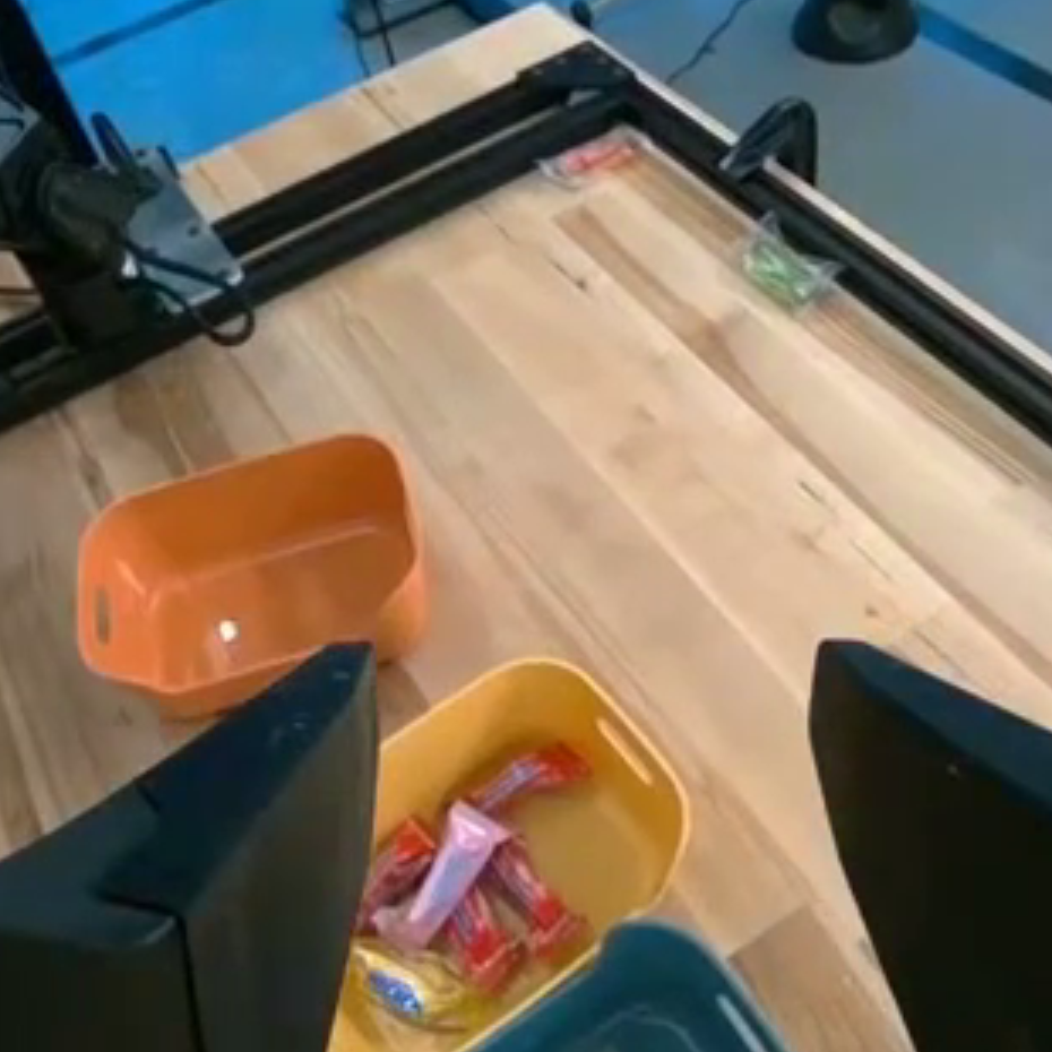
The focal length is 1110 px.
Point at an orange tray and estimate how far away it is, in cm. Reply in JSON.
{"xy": [249, 565], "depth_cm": 56.7}
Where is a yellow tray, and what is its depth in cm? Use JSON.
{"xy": [602, 833], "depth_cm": 44.2}
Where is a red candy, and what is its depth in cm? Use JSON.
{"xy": [548, 768], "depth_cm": 45.5}
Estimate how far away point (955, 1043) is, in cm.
8.0
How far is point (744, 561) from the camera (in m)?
0.526
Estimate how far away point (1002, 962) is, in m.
0.074
